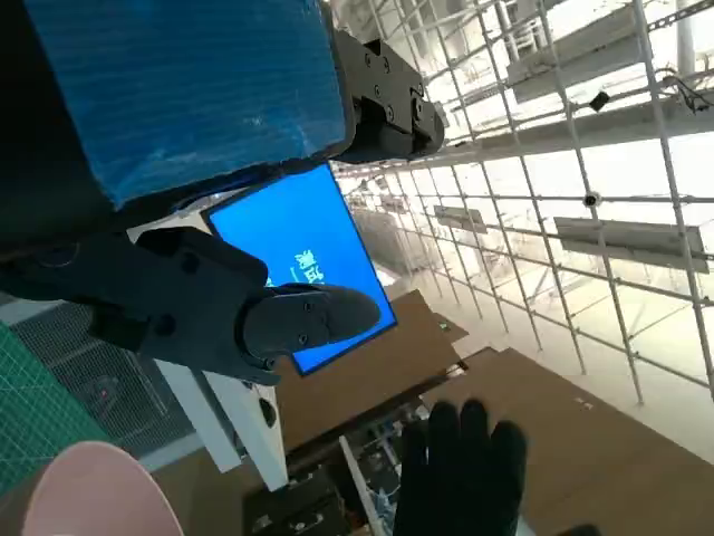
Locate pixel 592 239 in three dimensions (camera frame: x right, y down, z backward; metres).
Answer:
(1.786, -0.236, -3.273)

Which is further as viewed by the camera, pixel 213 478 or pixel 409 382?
pixel 409 382

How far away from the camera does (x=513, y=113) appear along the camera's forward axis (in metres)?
3.37

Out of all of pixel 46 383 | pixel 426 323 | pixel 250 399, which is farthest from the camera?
pixel 426 323

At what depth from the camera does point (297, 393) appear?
11.844 ft

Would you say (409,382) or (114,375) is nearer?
(114,375)

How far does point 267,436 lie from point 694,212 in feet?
8.78

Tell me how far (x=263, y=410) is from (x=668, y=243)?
2728 millimetres

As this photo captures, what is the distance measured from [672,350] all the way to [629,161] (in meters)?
1.35

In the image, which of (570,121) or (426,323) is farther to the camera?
(426,323)

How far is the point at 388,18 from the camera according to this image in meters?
4.35

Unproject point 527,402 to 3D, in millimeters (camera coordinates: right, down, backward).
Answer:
(1213, 931, -3081)

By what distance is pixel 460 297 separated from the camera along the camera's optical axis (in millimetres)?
5279

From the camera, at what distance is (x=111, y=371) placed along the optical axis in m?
1.22

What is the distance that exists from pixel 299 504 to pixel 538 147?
116.45 inches

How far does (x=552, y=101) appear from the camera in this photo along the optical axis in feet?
9.82

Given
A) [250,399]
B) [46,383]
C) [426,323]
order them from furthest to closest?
[426,323] → [250,399] → [46,383]

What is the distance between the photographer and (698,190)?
2.42 metres

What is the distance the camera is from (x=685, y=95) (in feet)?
7.01

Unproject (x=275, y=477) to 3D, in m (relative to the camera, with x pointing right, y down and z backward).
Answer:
(-0.214, 0.547, -1.153)

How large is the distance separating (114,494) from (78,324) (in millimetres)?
1043

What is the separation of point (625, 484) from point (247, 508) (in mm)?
2206

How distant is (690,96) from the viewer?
2125mm
